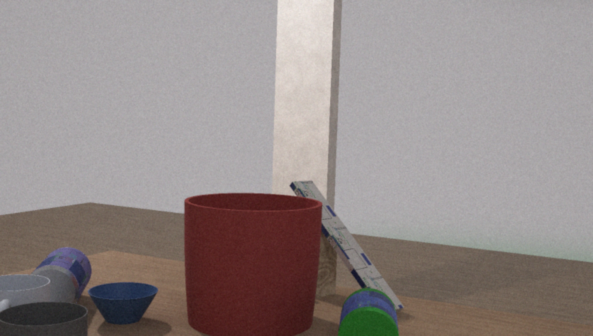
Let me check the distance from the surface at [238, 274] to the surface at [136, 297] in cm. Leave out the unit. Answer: 18.0
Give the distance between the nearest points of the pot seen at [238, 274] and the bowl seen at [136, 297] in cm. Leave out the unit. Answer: 3.4
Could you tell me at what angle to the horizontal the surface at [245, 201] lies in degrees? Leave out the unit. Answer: 90
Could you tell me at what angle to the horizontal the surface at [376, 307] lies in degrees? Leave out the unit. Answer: 13
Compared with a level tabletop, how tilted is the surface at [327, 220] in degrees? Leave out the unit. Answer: 41
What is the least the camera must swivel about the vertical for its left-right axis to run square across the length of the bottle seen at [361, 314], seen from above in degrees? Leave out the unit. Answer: 6
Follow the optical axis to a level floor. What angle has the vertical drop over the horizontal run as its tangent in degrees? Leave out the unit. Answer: 5
